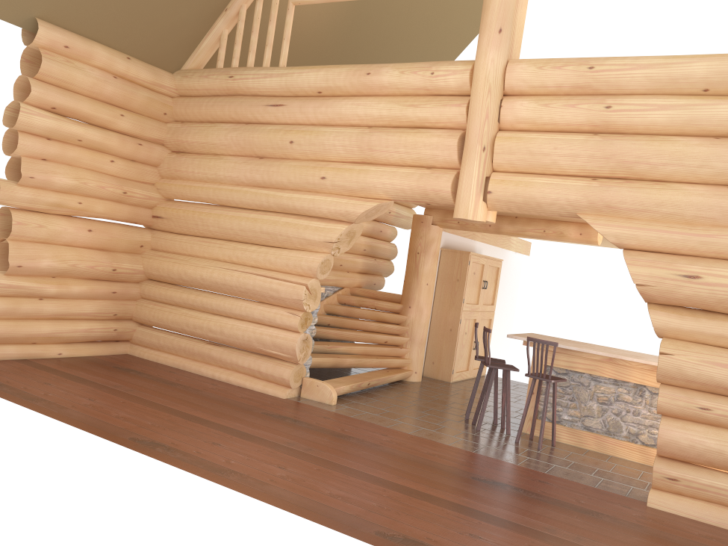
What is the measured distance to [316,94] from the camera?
9.03 metres

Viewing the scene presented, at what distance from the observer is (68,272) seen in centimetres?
917

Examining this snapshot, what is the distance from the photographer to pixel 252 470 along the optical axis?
5.79 meters

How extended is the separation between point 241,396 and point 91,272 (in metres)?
2.97

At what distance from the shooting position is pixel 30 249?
8.68 metres

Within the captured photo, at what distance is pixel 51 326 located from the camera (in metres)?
9.10

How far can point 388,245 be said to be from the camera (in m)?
13.0

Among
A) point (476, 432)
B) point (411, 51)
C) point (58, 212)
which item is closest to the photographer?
point (476, 432)

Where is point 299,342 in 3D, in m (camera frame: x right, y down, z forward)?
(-0.85, 0.91, 8.73)

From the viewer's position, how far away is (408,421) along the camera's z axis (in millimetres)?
8490

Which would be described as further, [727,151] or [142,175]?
[142,175]

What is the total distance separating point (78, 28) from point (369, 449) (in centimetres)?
664

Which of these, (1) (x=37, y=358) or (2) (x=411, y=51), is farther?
(2) (x=411, y=51)

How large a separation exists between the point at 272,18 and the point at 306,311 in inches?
169

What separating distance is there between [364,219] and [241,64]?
421 cm

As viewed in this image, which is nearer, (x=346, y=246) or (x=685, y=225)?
(x=685, y=225)

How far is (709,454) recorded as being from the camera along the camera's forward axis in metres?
6.23

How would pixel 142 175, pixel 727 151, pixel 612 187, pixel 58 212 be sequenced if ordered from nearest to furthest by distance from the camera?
1. pixel 727 151
2. pixel 612 187
3. pixel 58 212
4. pixel 142 175

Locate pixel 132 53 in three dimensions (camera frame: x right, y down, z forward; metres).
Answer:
(-3.35, -3.18, 9.57)

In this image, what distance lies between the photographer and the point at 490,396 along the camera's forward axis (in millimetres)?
11176

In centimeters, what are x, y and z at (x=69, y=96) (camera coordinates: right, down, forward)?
(-390, -233, 876)

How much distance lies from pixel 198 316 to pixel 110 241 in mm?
1703

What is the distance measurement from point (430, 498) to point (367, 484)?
562mm
